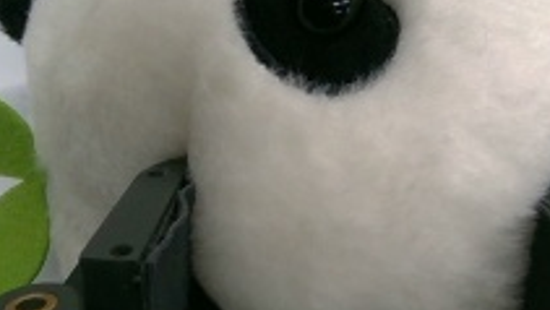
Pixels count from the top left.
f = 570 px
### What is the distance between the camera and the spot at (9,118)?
Roughly 5.0 in from the viewpoint.

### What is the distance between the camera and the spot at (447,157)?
Roughly 3.0 in from the viewpoint.

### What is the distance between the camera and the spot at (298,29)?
Roughly 3.4 in from the viewpoint.

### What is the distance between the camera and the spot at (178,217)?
Roughly 3.2 in from the viewpoint.

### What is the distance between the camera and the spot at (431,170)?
Roughly 3.0 in from the viewpoint.

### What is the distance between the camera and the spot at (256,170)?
Roughly 3.2 in from the viewpoint.

